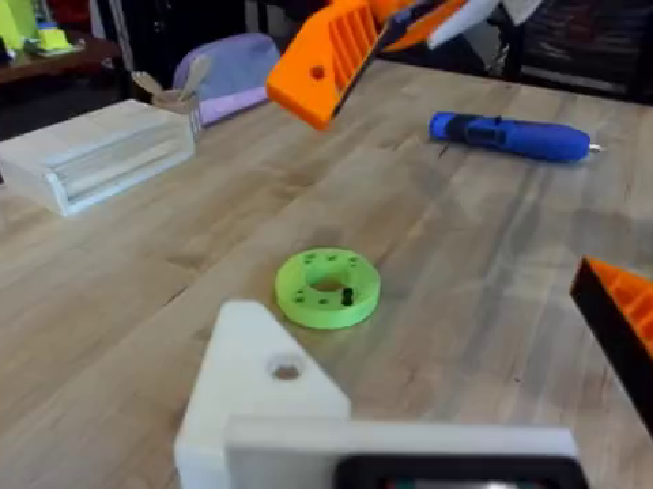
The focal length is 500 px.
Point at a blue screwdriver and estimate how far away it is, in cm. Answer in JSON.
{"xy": [536, 140], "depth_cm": 64.8}
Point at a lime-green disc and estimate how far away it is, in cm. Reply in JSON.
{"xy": [328, 280], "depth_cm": 44.3}
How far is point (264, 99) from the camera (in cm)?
82.6
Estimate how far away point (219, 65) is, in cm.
72.5
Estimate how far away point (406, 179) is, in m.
0.615
